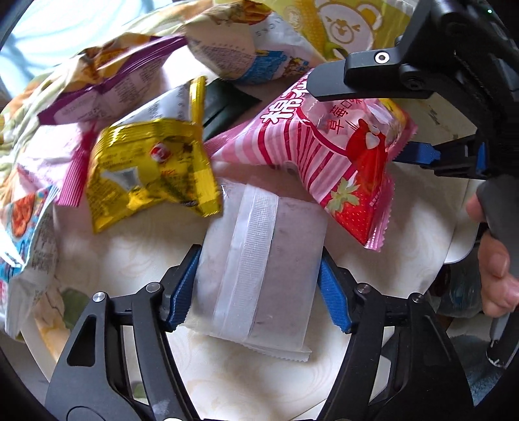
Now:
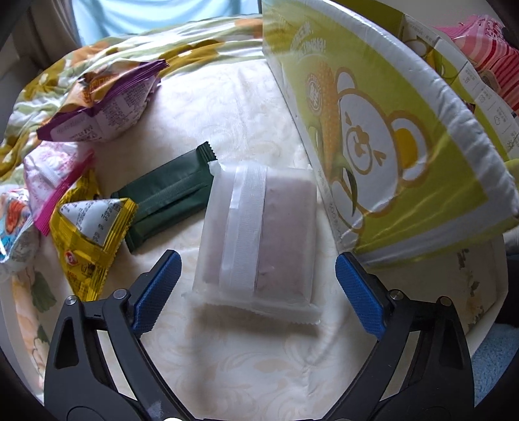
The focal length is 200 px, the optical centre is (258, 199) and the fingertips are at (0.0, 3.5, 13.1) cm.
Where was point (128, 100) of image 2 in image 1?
[143, 75]
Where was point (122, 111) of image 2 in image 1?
[135, 87]
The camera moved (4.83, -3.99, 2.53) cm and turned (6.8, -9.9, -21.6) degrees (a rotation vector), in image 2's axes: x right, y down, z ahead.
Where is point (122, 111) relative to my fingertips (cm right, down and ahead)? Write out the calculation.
In image 1: (135, 87)
Lens distortion: too large to triangulate
Estimated depth ≈ 14.5 cm
Right of the camera ≈ -13.1 cm
Down from the camera ≈ -8.4 cm
Offset = (right, down, depth) - fingertips = (-13.1, -8.4, 14.5) - (0.0, 3.5, 13.1) = (-13.1, -11.9, 1.4) cm
Between the fingers? no
